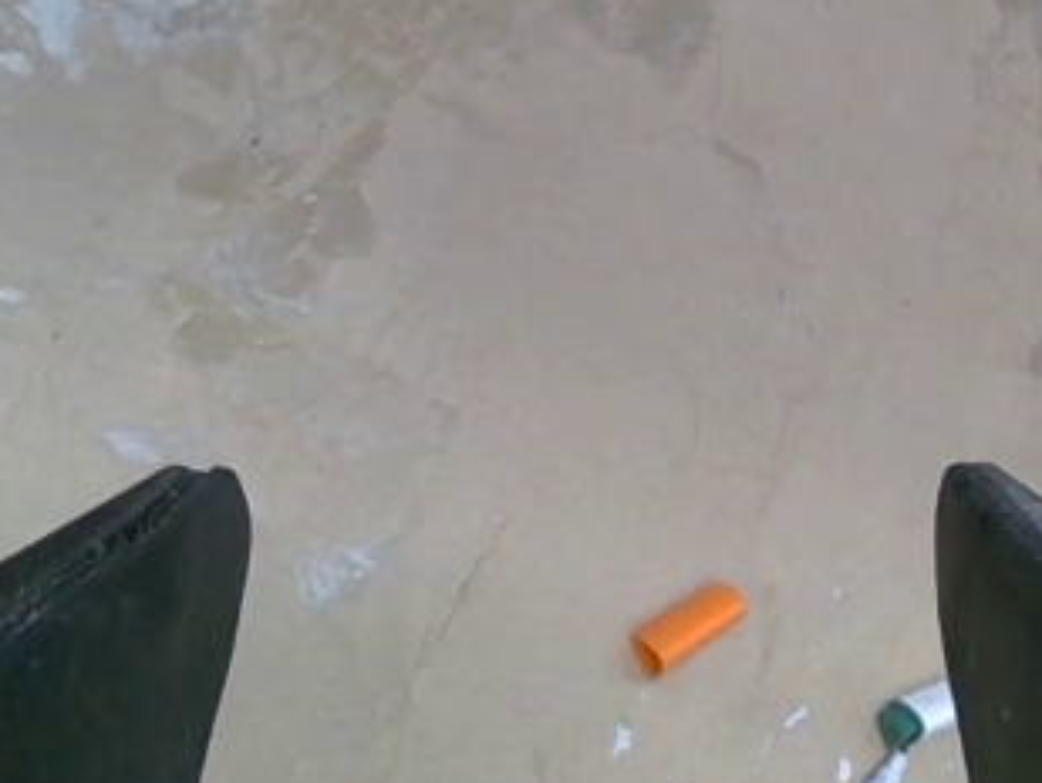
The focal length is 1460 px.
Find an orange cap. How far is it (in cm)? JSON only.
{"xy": [686, 626], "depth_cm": 37.6}
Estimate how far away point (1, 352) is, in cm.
31.2
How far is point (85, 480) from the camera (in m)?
0.32
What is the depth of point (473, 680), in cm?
35.3
